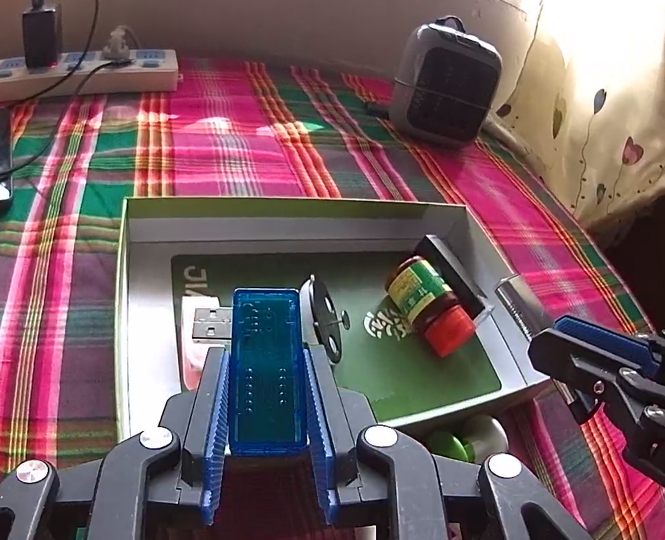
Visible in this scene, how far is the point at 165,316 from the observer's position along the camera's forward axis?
0.200 meters

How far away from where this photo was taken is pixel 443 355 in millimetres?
230

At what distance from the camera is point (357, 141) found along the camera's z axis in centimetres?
39.5

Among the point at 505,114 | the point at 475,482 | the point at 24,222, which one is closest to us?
the point at 475,482

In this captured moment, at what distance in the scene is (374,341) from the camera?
233mm

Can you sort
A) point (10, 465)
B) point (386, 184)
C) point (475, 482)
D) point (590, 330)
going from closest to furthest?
point (475, 482) → point (10, 465) → point (590, 330) → point (386, 184)

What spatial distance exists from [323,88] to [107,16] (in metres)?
0.310

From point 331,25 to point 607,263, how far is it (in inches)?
18.86

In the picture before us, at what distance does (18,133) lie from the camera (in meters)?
0.268

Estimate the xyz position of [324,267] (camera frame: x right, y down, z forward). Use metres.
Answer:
(-0.005, -0.002, 0.261)

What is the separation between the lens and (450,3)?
52.2 cm

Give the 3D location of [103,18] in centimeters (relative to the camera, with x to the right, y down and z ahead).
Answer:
(-29.0, -33.6, 40.4)

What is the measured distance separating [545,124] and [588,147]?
0.296 feet

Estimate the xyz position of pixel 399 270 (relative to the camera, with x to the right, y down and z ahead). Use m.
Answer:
(0.040, 0.001, 0.241)

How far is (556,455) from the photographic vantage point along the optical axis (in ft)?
0.705

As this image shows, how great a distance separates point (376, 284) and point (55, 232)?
0.684ft

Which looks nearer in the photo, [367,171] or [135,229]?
[135,229]

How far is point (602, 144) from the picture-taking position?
54.9cm

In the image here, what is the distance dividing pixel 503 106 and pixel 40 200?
690mm

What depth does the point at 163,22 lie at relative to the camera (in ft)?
1.440

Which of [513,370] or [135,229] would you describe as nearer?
[135,229]

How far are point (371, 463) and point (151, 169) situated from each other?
27.1 cm
